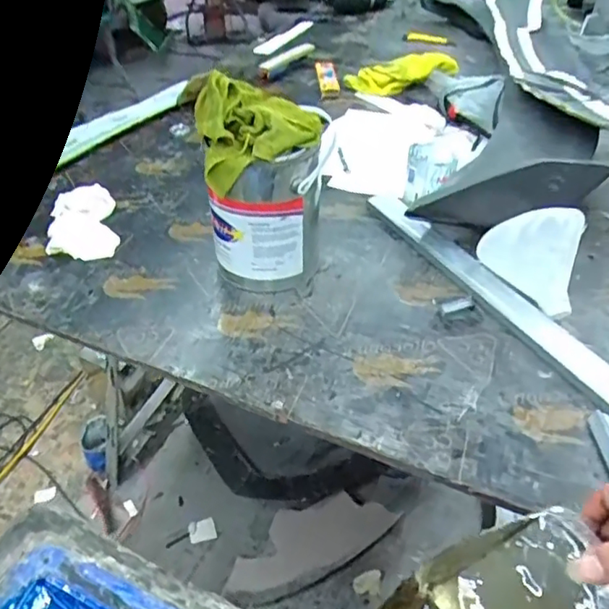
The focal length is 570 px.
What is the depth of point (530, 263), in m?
0.771
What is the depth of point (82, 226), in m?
1.013
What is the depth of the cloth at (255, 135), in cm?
78.4
